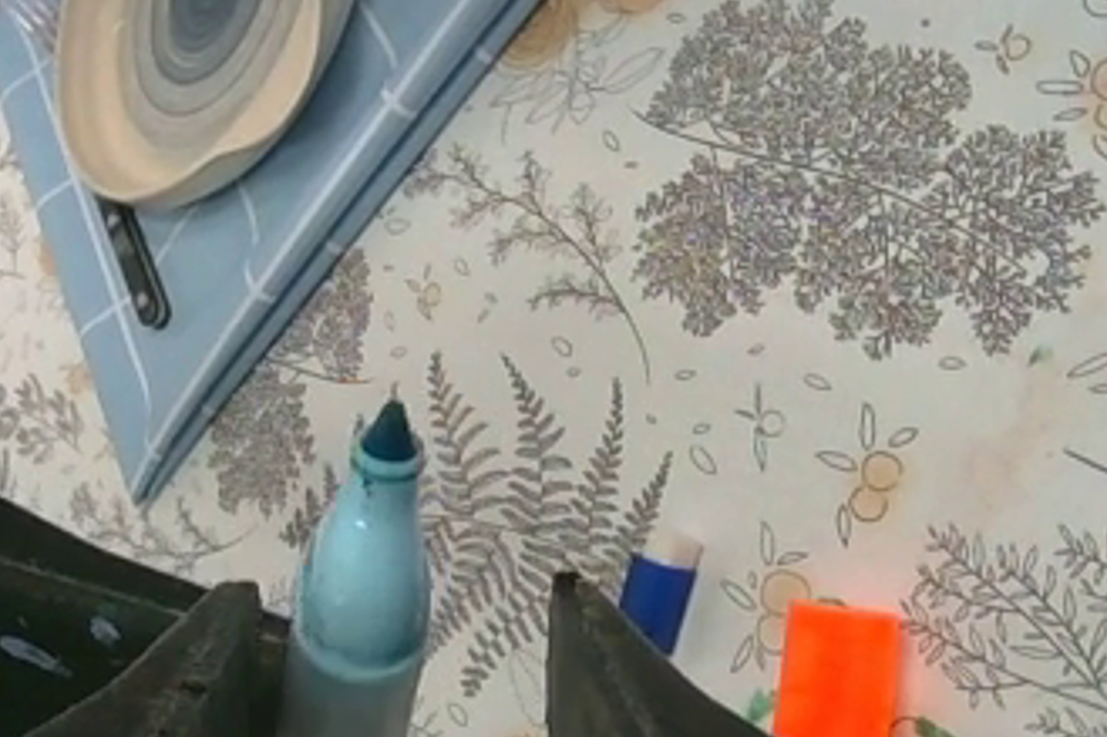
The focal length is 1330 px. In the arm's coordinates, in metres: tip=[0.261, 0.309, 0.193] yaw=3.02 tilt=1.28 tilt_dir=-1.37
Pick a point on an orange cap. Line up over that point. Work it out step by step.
Orange cap: at (839, 681)
Where the gripper would land: (1041, 702)
Gap right in the picture ≈ -0.036 m
Gap up in the picture ≈ 0.006 m
Picture right, in the arm's axes = (cos(yaw), sin(yaw)) = (cos(3.02), sin(3.02)) = (-0.993, 0.121)
Picture up, in the arm's axes = (-sin(yaw), cos(yaw)) = (-0.121, -0.993)
Move = gap right × picture right + gap up × picture up = -0.036 × (-0.993, 0.121) + 0.006 × (-0.121, -0.993) = (0.035, -0.010) m
New position = tip + move = (0.261, 0.309) + (0.035, -0.010) = (0.296, 0.299) m
Length of the move = √(0.035² + (-0.010)²) = 0.036 m
Lined up before moving (within 0.02 m)? 0.036 ≥ 0.02, so no
